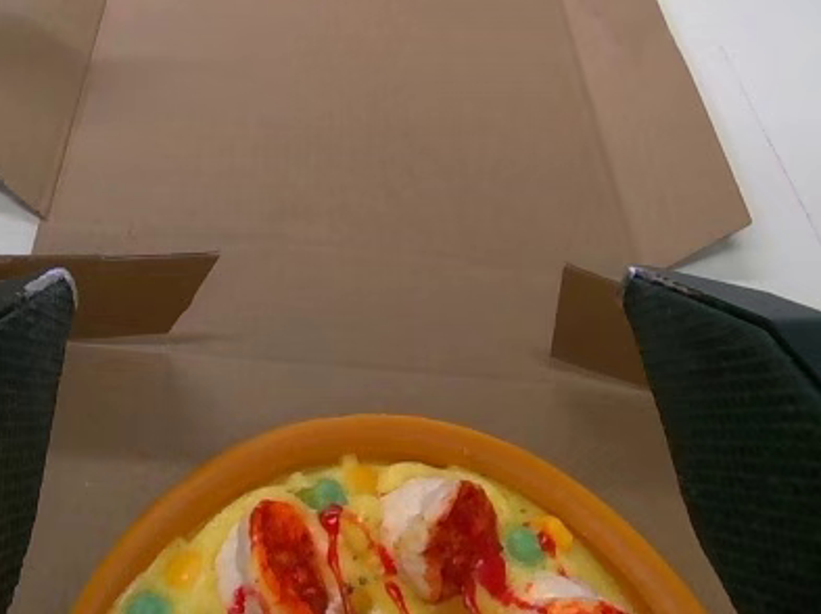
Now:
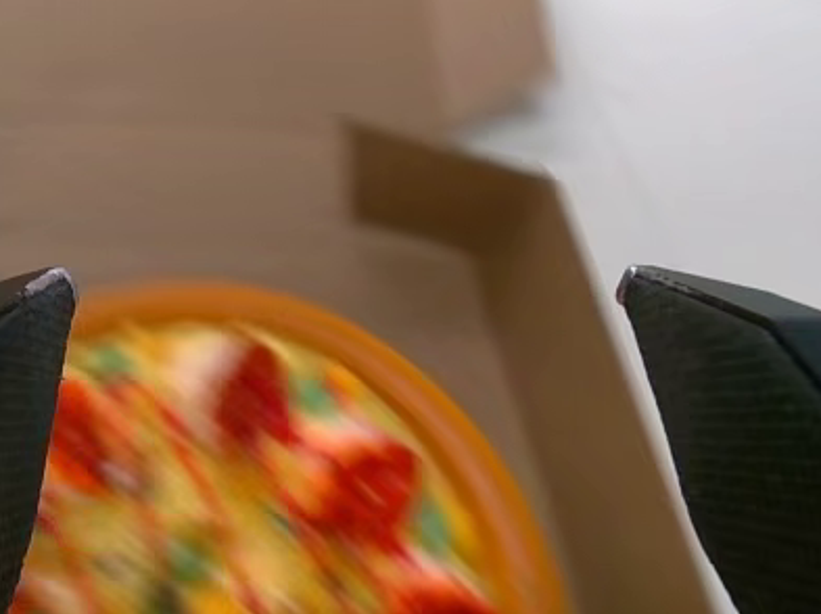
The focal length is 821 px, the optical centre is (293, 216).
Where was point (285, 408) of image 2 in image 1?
[490, 549]
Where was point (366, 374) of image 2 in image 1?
[576, 530]
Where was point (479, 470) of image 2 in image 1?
out of view
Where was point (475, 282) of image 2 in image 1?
hidden
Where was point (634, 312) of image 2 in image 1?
on the gripper
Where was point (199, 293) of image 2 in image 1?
[411, 429]
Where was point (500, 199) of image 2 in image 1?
hidden
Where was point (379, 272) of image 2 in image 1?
[582, 418]
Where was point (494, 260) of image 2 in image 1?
hidden
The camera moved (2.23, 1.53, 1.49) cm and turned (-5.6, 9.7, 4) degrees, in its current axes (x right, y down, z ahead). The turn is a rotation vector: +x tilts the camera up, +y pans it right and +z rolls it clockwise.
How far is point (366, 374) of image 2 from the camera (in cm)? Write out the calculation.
In image 1: (576, 530)
Lens distortion: small
Corrected for the turn = (576, 530) rotated by (5.6, -9.7, -4) degrees = (438, 416)
Disparity in x = 438 - 366 = 72 px
Pixels from centre = 438 - 293 = 145 px
Depth = (focal length * move right - pixels from centre * move ahead) / disparity = (821 * 2.23 - 145 * 1.49) / 72 = (1830.83 - 216.05) / 72 = 1614.78 / 72 = 22.4 cm
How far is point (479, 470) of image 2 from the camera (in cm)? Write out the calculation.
In image 1: out of view, so can't triangulate
Depth: about 20.8 cm
